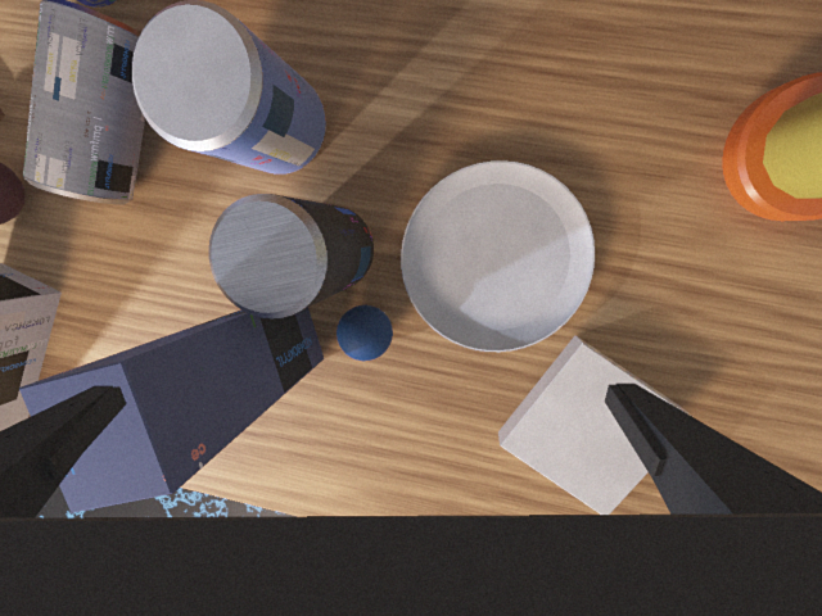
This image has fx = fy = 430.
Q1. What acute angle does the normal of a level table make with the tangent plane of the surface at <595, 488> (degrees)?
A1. 90 degrees

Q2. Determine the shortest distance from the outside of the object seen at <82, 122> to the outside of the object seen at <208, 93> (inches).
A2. 2.2 in

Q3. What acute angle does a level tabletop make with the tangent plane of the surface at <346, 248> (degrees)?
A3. 90 degrees

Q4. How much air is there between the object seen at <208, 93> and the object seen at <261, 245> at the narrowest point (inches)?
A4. 1.3 in

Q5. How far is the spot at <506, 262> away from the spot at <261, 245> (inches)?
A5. 7.1 in

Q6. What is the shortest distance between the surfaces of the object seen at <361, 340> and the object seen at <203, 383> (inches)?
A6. 1.0 in

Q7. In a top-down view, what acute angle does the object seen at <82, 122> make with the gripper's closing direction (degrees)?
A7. 73 degrees

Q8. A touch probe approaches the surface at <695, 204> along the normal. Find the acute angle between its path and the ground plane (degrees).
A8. 90 degrees

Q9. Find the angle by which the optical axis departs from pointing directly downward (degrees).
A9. 13 degrees

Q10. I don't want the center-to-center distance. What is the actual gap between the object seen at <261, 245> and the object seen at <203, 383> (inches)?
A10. 0.5 in

